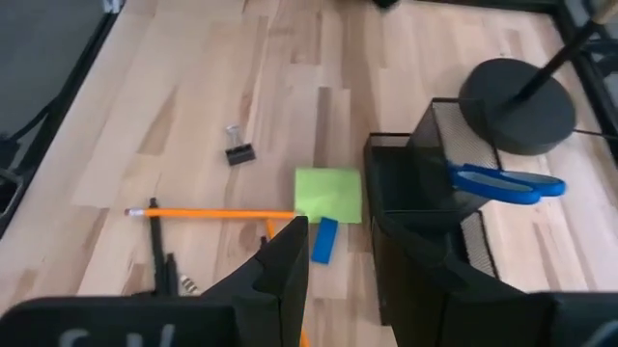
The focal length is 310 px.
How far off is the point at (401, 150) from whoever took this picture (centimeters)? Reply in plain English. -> Looking through the camera, the point at (401, 150) is about 39.0 cm away.
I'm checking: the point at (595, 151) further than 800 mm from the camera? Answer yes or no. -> No.
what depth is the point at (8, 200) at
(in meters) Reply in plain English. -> In camera coordinates, the point at (8, 200) has a depth of 0.320 m.
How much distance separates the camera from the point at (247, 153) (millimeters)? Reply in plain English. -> The camera is separated from the point at (247, 153) by 373 mm.
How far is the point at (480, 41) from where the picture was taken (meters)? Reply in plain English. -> The z-distance from the camera to the point at (480, 41) is 0.515 m.
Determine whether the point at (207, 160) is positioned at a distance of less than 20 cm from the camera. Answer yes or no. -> No.
